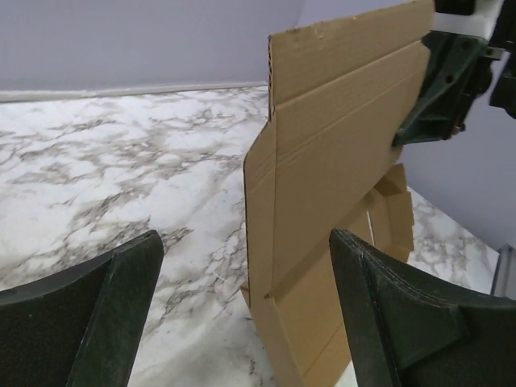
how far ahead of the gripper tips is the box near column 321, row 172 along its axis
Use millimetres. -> approx. 56 mm
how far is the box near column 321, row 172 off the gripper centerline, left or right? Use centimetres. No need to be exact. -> right: 5 cm
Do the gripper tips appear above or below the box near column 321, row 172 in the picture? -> below
